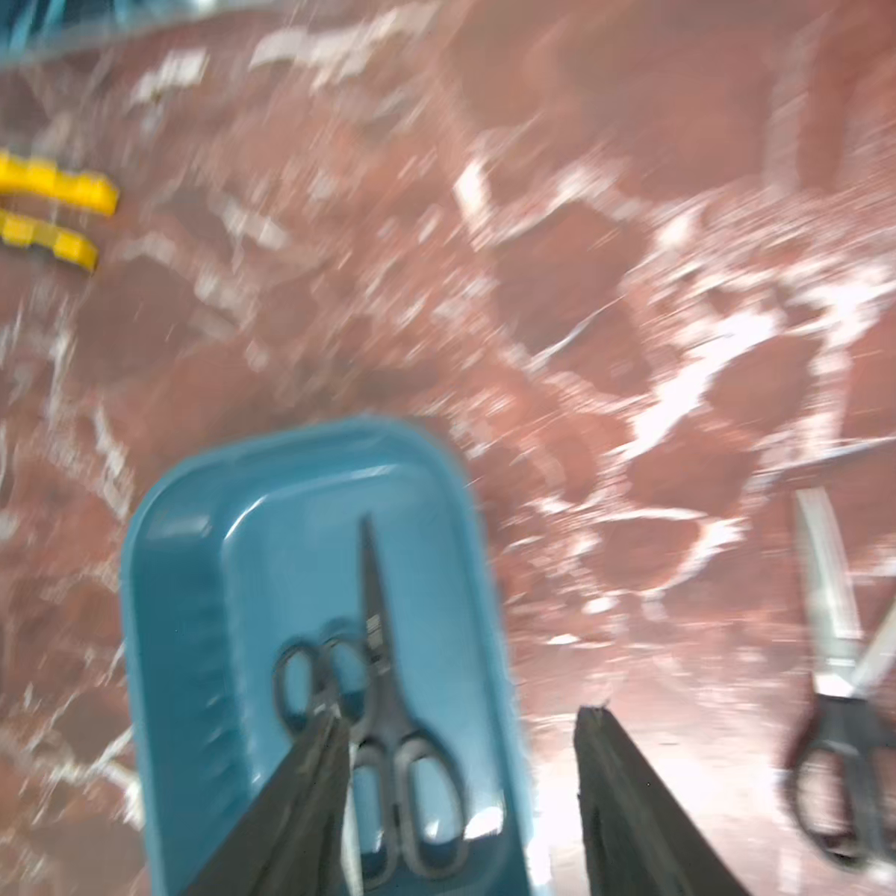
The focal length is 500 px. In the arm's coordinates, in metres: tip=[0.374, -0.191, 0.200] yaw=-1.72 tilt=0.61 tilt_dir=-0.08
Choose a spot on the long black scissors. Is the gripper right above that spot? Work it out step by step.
Long black scissors: pixel (394, 741)
Where the gripper would land: (474, 614)
Gap right in the picture ≈ -0.044 m
Gap up in the picture ≈ -0.071 m
Picture right, in the arm's axes = (cos(yaw), sin(yaw)) = (cos(-1.72), sin(-1.72)) = (-0.149, -0.989)
Picture up, in the arm's axes = (-sin(yaw), cos(yaw)) = (0.989, -0.149)
Move = gap right · picture right + gap up · picture up = -0.044 · (-0.149, -0.989) + (-0.071) · (0.989, -0.149) = (-0.064, 0.054) m
Goal = tip + move = (0.374, -0.191) + (-0.064, 0.054) = (0.310, -0.137) m
Distance to move = √((-0.064)² + 0.054²) = 0.084 m
Lined up (within 0.02 m)? 0.084 ≥ 0.02, so no
